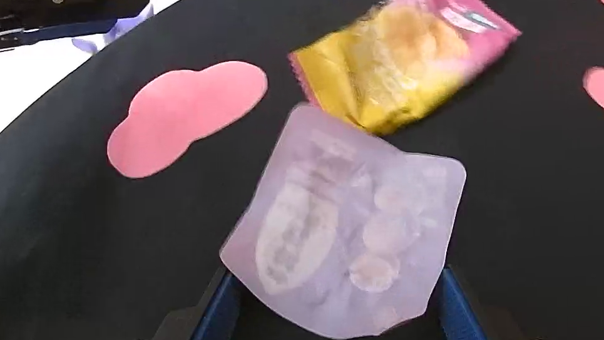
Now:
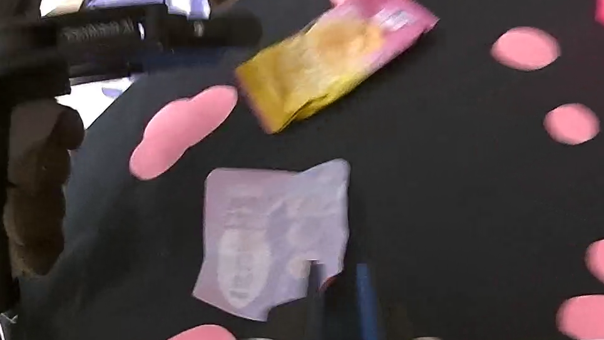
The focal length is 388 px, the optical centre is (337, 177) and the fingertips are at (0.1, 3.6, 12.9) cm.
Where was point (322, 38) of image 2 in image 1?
[393, 28]
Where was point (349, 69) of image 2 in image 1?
[430, 76]
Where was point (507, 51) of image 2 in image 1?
[597, 90]
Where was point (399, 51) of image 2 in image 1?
[486, 64]
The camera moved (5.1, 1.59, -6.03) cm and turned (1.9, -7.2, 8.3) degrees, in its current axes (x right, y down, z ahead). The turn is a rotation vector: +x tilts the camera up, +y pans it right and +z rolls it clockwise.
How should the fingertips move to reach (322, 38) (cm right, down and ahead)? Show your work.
Same point in image 1: (393, 28)
Lens distortion: small
Without the rotation = (393, 28) rotated by (-1.9, 7.2, -8.3) degrees = (421, 29)
Disparity in x = 421 - 322 = 99 px
Pixels from centre = 421 - 337 = 84 px
Depth = (focal length * move right - pixels from centre * move ahead) / disparity = (388 * 5.1 - 84 * (-6.03)) / 99 = (1978.8 - (-506.52)) / 99 = 2485.32 / 99 = 25.1 cm
Right of the camera ~ -1.0 cm
Down from the camera ~ -9.4 cm
Offset = (right, down, depth) - fingertips = (-1.0, -9.4, 25.1) - (0.1, 3.6, 12.9) = (-1.1, -13.0, 12.2) cm
Is that point where the fingertips would close? no
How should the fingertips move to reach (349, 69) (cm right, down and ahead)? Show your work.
Same point in image 1: (430, 76)
Lens distortion: small
Without the rotation = (430, 76) rotated by (-1.9, 7.2, -8.3) degrees = (467, 70)
Disparity in x = 467 - 349 = 118 px
Pixels from centre = 467 - 337 = 130 px
Depth = (focal length * move right - pixels from centre * move ahead) / disparity = (388 * 5.1 - 130 * (-6.03)) / 118 = (1978.8 - (-783.9)) / 118 = 2762.7 / 118 = 23.4 cm
Right of the camera ~ 0.8 cm
Down from the camera ~ -6.7 cm
Offset = (right, down, depth) - fingertips = (0.8, -6.7, 23.4) - (0.1, 3.6, 12.9) = (0.7, -10.3, 10.5) cm
Is that point where the fingertips would close? no
